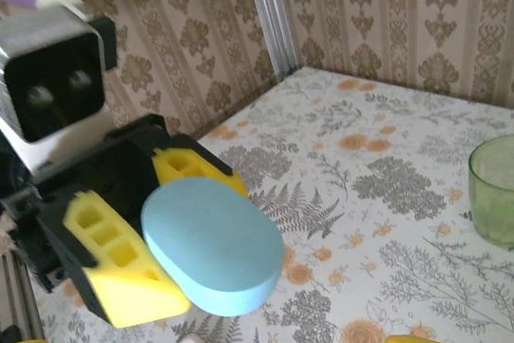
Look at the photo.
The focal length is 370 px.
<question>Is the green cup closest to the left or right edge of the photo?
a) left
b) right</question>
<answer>b) right</answer>
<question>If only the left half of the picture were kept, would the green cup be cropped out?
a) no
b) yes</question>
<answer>b) yes</answer>
